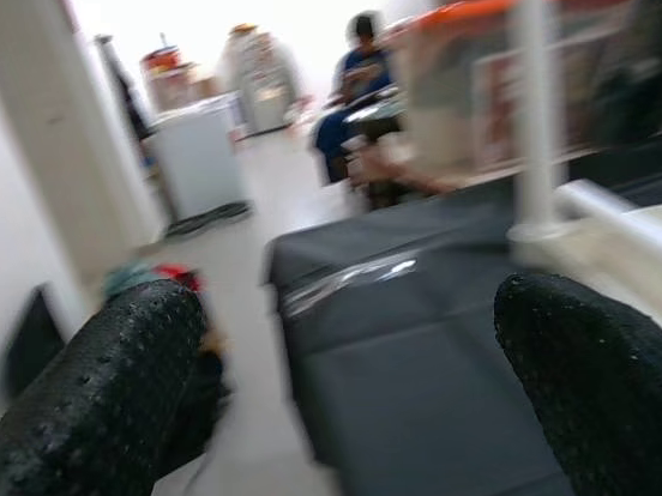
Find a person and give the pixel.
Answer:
(355, 73)

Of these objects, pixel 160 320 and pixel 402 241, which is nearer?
pixel 160 320

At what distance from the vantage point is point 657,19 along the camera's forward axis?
2.634 feet

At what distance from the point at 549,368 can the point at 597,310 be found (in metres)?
0.013

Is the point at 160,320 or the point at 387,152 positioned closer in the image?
the point at 160,320

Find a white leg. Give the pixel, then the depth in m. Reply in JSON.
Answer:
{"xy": [533, 109], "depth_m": 0.487}

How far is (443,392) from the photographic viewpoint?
1.186 feet

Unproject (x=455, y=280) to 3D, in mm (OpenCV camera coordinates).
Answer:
(129, 34, 508)

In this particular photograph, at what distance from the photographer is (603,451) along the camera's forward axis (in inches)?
2.66

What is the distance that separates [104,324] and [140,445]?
2.0 centimetres

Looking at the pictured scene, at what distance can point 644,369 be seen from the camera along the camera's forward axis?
6.4 cm

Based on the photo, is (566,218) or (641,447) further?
(566,218)

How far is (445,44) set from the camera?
79.4cm

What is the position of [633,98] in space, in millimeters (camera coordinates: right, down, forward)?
(511, -252, 837)

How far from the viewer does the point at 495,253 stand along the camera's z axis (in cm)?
55.0

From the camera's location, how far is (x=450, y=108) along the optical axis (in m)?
0.843

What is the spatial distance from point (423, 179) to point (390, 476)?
689mm

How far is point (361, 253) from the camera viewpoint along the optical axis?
2.028ft

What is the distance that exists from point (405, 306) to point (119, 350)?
0.425 meters
